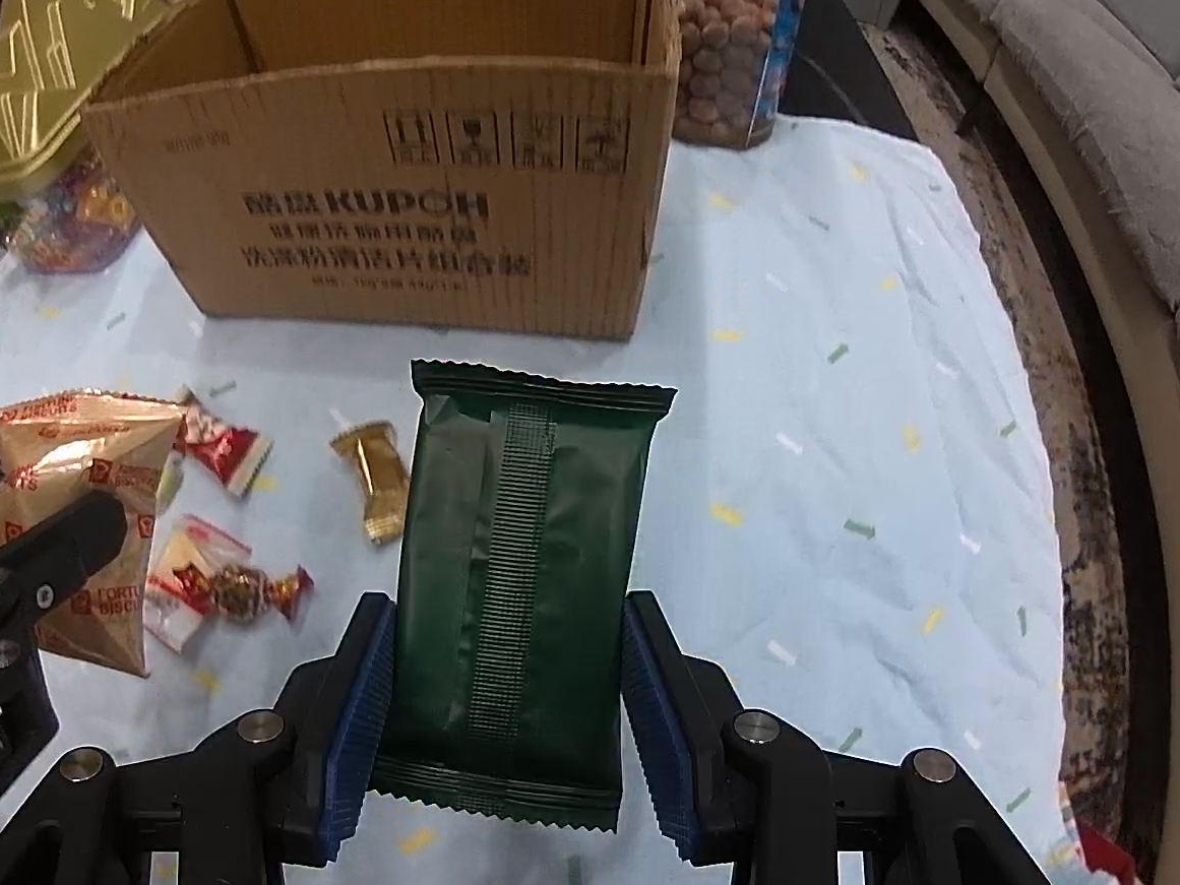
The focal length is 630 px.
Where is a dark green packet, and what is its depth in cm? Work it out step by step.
Location: (528, 470)
Edge pixels: (399, 581), (621, 607)
Apparent size = sqrt((621 - 399)**2 + (607 - 581)**2) = 224 px
Real size ~ 4.3 cm
Depth = focal length * real size / apparent size = 630 * 4.3 / 224 = 12.1 cm
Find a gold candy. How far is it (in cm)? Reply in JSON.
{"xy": [370, 443], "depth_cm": 26.8}
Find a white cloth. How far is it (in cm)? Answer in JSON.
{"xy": [850, 530], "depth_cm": 24.9}
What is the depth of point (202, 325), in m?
0.32
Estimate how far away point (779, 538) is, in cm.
25.1
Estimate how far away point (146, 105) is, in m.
0.18
